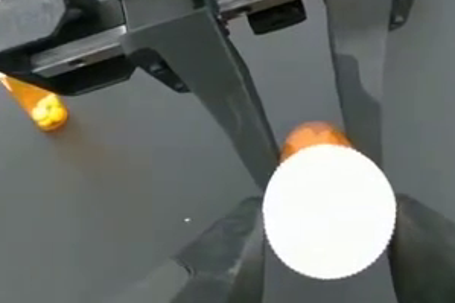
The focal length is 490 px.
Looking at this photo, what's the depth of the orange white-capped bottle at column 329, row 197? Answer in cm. 9.5 cm
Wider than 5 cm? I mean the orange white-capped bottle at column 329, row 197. no
